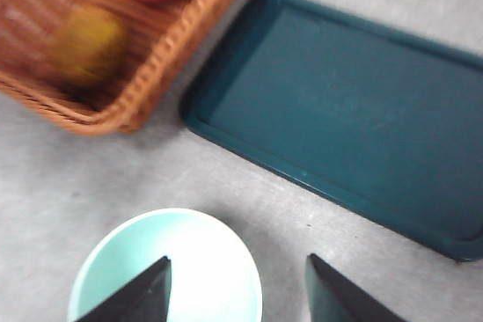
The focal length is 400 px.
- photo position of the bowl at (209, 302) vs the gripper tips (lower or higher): Lower.
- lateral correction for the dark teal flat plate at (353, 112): Right.
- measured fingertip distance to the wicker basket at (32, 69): 354 millimeters.
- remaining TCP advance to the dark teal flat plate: 216 millimeters.
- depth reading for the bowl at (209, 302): 290 millimeters.
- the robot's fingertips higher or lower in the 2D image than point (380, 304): Higher.
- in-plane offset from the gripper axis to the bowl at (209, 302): Left by 20 millimeters; down by 121 millimeters.
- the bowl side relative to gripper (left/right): Left.
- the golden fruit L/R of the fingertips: Left.
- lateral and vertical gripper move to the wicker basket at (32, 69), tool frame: Left by 198 millimeters; up by 26 millimeters.
